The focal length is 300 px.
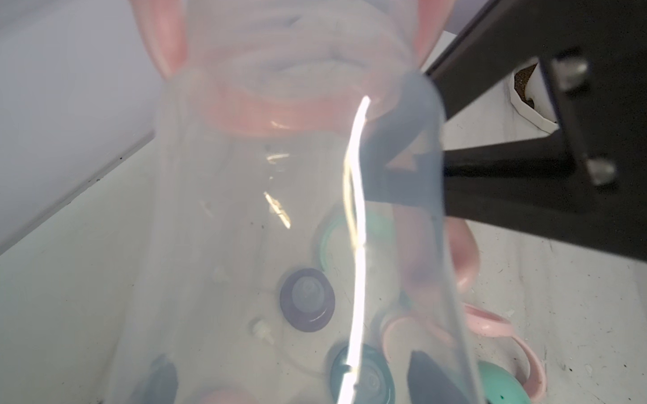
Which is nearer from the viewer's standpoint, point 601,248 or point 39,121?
point 601,248

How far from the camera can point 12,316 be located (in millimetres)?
334

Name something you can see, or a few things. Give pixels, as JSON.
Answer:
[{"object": "clear bottle", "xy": [269, 218]}]

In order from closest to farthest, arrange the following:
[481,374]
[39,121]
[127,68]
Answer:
[481,374] < [39,121] < [127,68]

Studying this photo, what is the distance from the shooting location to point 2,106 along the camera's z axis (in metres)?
0.323

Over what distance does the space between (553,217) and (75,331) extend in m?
0.445

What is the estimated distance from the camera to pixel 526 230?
0.085m

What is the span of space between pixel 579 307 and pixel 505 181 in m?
0.351

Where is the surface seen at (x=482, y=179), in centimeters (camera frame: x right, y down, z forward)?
(4.8, -0.7, 9.6)

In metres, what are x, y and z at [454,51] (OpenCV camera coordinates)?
(0.031, -0.034, 0.075)

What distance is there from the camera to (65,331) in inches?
12.88

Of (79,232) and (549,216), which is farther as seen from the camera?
(79,232)

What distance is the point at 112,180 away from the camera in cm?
42.8

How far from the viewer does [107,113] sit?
423 mm

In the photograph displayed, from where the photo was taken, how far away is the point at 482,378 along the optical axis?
273mm

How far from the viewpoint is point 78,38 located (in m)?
0.349

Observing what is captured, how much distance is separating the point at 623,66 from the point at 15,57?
49.8cm

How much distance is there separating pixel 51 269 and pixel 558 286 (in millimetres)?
608
